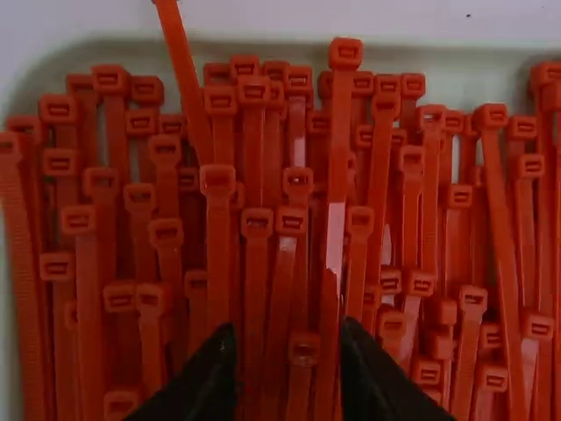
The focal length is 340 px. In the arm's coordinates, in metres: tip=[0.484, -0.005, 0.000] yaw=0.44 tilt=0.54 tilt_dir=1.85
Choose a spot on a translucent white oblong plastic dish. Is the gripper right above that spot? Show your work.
Translucent white oblong plastic dish: at (466, 78)
Going straight down, the gripper lands at: (287, 330)
Offset right in the image: about 0.066 m
Offset up in the image: about 0.083 m
Image right, in the arm's axes = (cos(yaw), sin(yaw)) = (cos(0.44), sin(0.44)) = (0.905, 0.426)
Image up, in the arm's axes = (-sin(yaw), cos(yaw)) = (-0.426, 0.905)
Move = offset right * image right + offset up * image up = 0.066 * (0.905, 0.426) + 0.083 * (-0.426, 0.905) = (0.024, 0.103) m
Target = tip + move = (0.484, -0.005) + (0.024, 0.103) = (0.508, 0.098) m
Distance to move = sqrt(0.024^2 + 0.103^2) = 0.106 m
Lined up (within 0.02 m)? 0.106 >= 0.02, so no
